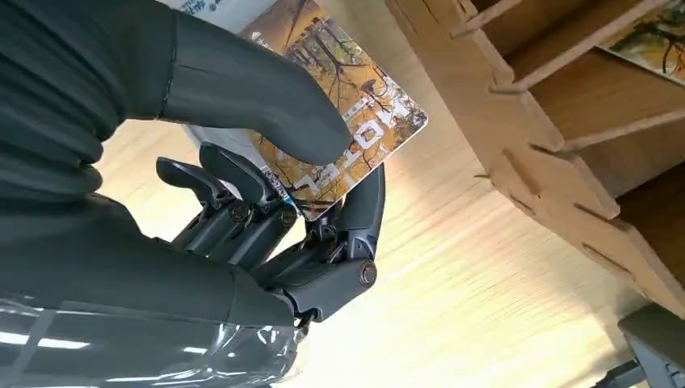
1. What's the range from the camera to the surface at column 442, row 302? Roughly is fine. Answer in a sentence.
I'd estimate 0.26 m.
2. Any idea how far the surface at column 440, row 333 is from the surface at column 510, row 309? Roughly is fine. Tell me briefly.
Looks like 0.06 m.
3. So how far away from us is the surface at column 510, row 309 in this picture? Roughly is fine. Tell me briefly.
Around 0.27 m.
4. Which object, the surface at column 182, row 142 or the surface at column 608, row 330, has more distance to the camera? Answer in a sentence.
The surface at column 608, row 330 sits farther back.
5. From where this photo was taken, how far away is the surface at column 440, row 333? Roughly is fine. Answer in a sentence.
It's about 0.27 m away.
